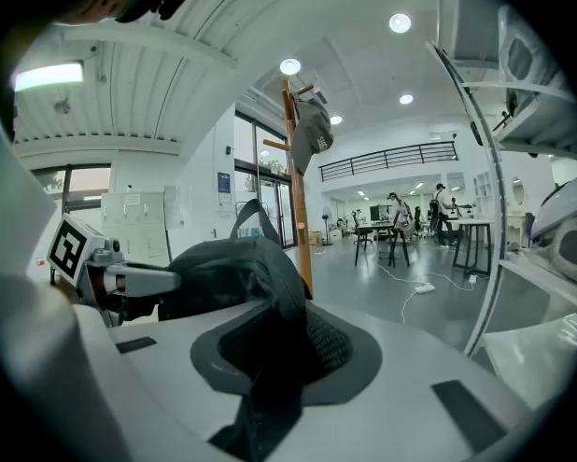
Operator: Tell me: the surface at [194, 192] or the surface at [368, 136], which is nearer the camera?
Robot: The surface at [194, 192]
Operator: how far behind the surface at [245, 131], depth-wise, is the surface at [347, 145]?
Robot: Around 1.72 m
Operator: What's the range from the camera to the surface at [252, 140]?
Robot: Around 3.81 m
